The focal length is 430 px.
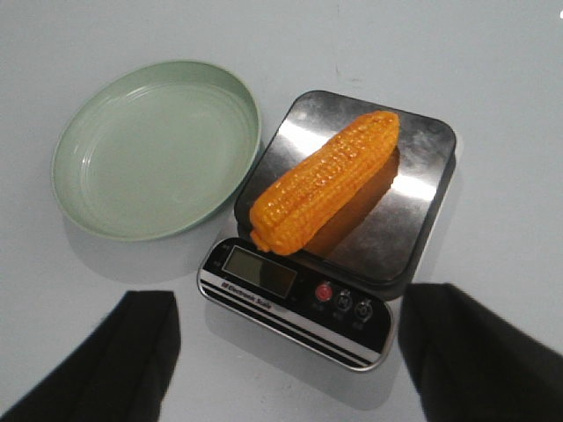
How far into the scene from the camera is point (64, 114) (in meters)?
0.479

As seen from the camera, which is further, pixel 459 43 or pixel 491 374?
pixel 459 43

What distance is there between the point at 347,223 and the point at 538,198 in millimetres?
153

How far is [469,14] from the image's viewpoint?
44.3cm

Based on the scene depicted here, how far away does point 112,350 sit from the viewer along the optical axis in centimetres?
8.7

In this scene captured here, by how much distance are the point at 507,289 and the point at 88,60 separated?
0.495 metres

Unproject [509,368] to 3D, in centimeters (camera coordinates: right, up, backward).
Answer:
(4.3, -3.1, -8.1)

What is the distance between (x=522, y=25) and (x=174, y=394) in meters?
0.452

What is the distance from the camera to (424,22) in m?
0.449

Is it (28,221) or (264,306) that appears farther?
(28,221)

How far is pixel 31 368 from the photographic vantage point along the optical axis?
1.132 feet

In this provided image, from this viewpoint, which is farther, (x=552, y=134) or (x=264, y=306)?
(x=552, y=134)

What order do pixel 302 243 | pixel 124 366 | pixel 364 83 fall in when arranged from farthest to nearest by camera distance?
pixel 364 83 → pixel 302 243 → pixel 124 366

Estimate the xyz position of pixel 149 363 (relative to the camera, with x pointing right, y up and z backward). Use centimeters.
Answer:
(-2.5, -3.1, -8.4)

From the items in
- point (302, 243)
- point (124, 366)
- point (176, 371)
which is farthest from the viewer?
point (176, 371)

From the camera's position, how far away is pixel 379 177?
12.80 inches

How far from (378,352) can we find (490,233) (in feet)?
0.427

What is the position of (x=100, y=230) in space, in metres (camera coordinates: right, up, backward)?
(-0.152, -0.026, -0.372)

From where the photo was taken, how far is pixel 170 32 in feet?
1.690

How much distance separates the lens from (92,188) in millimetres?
409

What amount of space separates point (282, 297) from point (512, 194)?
19.7cm

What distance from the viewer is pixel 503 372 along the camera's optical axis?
82 millimetres

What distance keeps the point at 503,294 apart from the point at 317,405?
0.498ft
